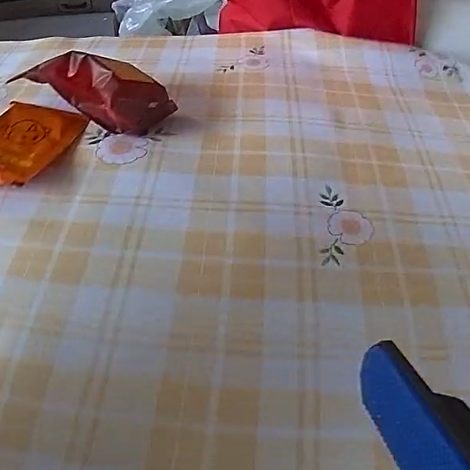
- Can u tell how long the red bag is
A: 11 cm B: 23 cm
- A
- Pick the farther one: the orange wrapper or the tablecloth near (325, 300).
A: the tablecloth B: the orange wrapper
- B
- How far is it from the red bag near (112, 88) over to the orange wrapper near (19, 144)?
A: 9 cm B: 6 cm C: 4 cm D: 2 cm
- A
